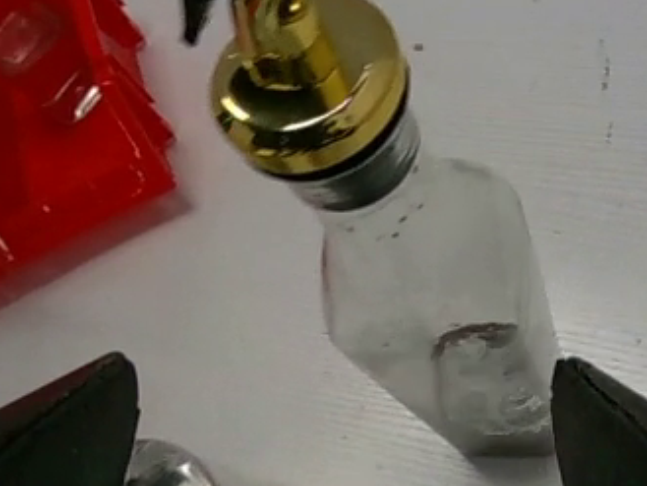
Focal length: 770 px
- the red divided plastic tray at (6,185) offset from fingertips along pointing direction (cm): 27.4
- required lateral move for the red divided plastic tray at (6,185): left
